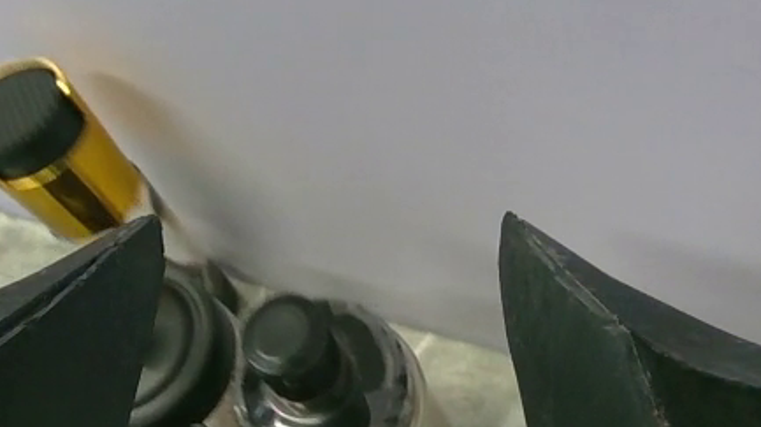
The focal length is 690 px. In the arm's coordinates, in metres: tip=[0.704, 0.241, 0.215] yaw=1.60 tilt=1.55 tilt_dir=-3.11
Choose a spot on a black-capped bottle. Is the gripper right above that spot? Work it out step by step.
Black-capped bottle: at (340, 412)
Where the gripper would land: (396, 380)
Error right in the image ≈ -0.016 m
Error up in the image ≈ -0.012 m
Image right, in the arm's axes = (cos(yaw), sin(yaw)) = (cos(1.60), sin(1.60)) = (-0.029, 1.000)
Image up, in the arm's axes = (-sin(yaw), cos(yaw)) = (-1.000, -0.029)
Move = error right × image right + error up × image up = -0.016 × (-0.029, 1.000) + (-0.012) × (-1.000, -0.029) = (0.012, -0.016) m
New position = tip + move = (0.704, 0.241) + (0.012, -0.016) = (0.716, 0.225) m
Distance to move = √(0.012² + (-0.016)²) = 0.02000 m
Lined up (within 0.02 m)? 0.02000 ≥ 0.02, so no
